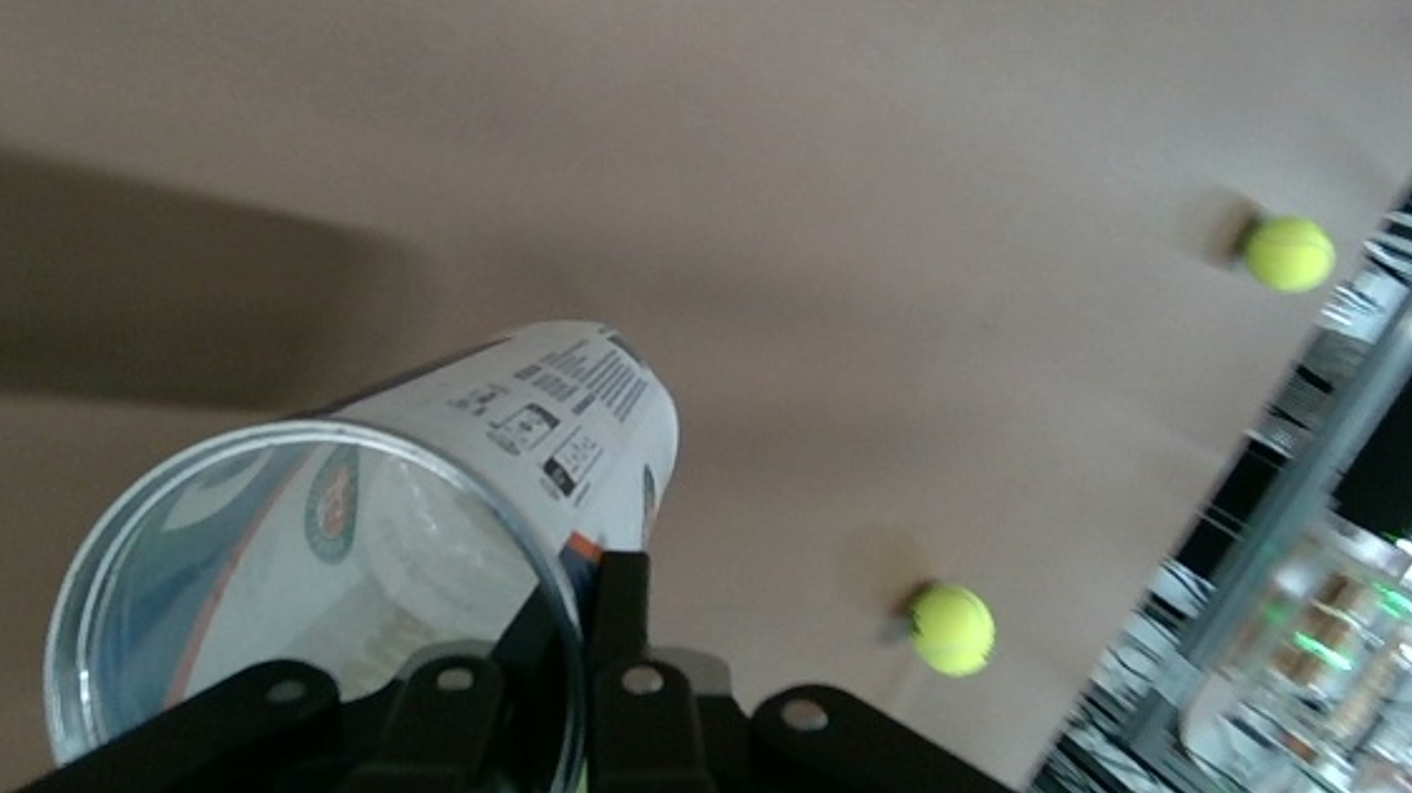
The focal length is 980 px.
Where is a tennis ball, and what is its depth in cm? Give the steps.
Location: (955, 630)
Opposite edges: (952, 587), (952, 675)
Apparent size = 675 − 587 = 88 px
Physical size ≈ 6.9 cm
Depth = focal length × physical size ÷ apparent size = 980 × 6.9 ÷ 88 = 76.8 cm
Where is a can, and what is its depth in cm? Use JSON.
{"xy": [361, 532], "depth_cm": 22.0}
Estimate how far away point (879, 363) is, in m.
0.606
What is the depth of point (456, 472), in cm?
14.5
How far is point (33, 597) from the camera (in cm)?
34.0
